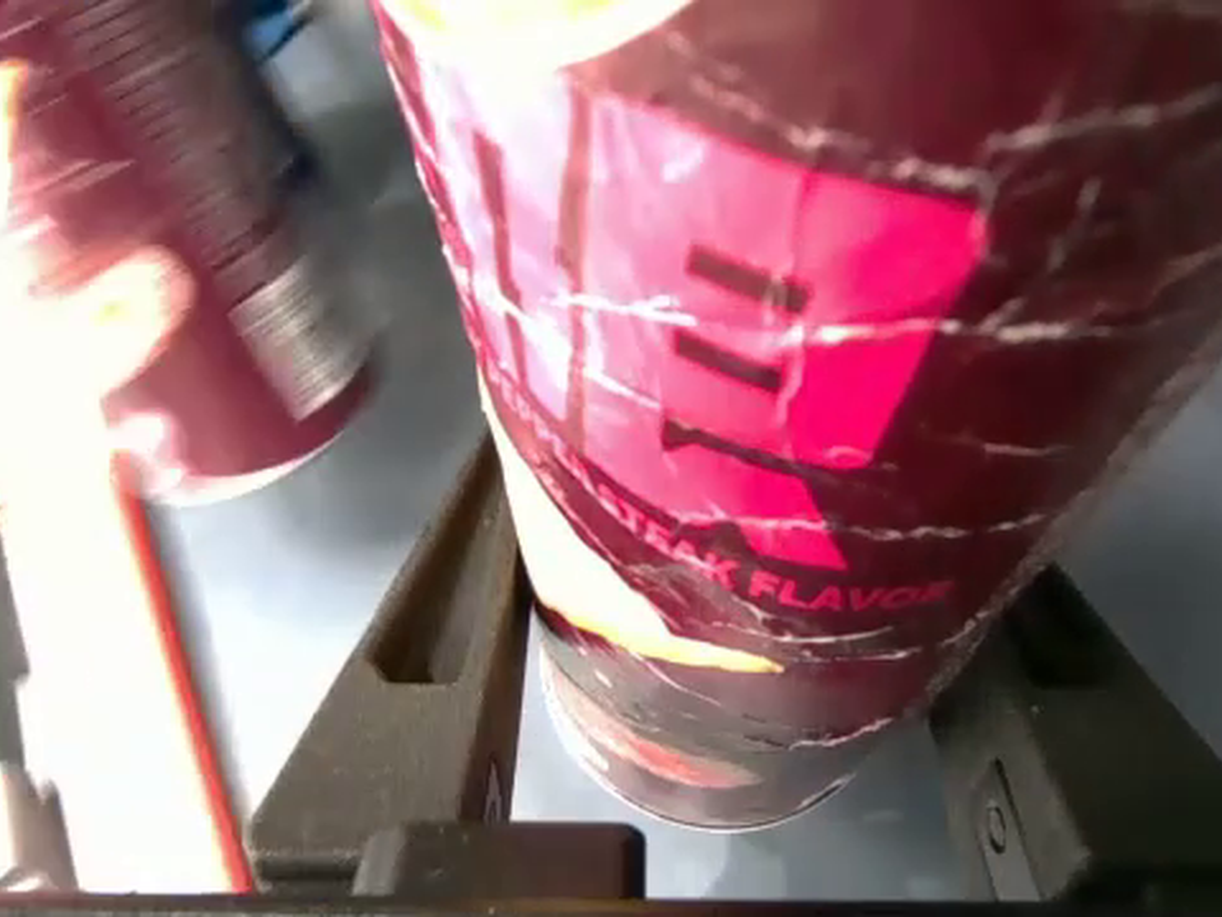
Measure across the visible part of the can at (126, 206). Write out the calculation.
Actual size ≈ 5.0 cm
Opposite edges: (30, 262), (267, 124)
Apparent size = √((267 − 30)² + (262 − 124)²) = 274 px
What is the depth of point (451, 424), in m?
0.27
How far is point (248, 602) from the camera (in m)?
0.24
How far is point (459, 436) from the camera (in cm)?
26.7
